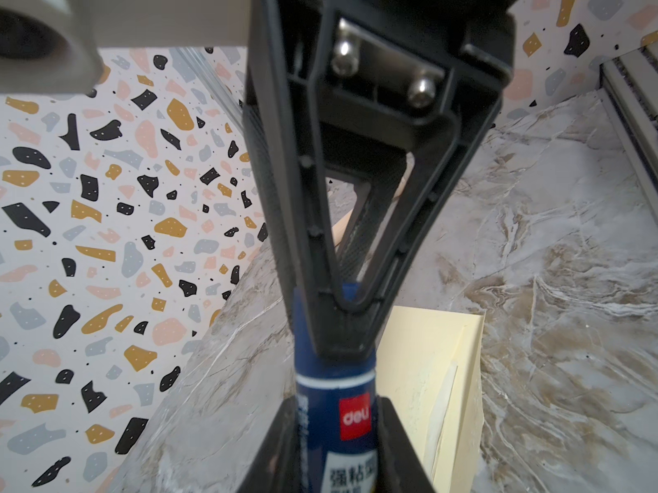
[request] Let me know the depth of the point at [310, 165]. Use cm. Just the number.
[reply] 6.6
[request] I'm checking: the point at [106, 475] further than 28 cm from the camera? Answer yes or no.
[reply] yes
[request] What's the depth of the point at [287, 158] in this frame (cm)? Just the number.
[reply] 6.4
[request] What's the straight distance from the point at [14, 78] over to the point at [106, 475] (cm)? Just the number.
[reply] 64.4
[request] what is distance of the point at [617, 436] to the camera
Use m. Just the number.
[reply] 0.177
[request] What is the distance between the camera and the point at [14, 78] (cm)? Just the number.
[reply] 7.8
